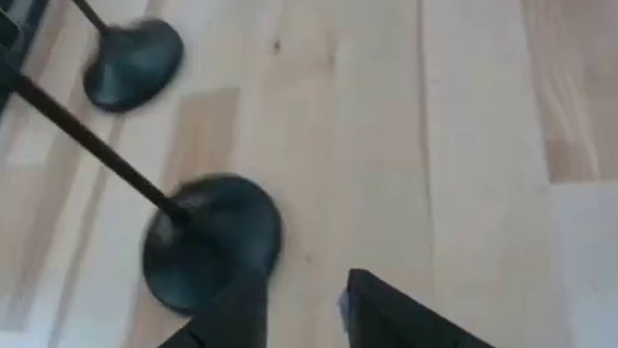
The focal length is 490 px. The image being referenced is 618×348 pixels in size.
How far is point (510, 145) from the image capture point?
0.203 metres

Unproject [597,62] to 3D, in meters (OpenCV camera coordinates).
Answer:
(0.116, -0.045, 0.212)

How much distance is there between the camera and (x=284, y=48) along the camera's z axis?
0.267 metres

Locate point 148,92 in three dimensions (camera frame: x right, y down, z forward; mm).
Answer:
(-92, -46, 276)

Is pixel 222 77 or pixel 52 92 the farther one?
pixel 52 92

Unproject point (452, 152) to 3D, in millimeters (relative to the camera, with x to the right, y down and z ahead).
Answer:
(58, -8, 208)

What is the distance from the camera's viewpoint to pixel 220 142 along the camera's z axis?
24.7 centimetres

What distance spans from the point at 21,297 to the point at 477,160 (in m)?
0.224

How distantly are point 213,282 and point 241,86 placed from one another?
0.110 meters

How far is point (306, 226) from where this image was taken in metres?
0.209

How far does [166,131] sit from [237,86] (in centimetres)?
4.5

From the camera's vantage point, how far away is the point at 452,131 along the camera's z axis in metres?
0.213

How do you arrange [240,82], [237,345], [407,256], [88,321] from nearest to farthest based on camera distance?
[237,345]
[407,256]
[88,321]
[240,82]

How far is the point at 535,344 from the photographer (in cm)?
16.4

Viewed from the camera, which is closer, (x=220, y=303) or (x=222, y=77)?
(x=220, y=303)

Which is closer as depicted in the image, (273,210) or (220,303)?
(220,303)

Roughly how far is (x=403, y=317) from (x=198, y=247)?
0.144m

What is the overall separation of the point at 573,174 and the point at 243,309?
0.513 ft

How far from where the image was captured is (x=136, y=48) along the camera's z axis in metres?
0.280

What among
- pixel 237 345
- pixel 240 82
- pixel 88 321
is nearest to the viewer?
pixel 237 345

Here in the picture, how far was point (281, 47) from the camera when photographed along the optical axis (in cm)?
26.9

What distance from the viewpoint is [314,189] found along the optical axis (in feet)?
0.714

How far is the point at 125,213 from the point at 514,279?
17.7 cm
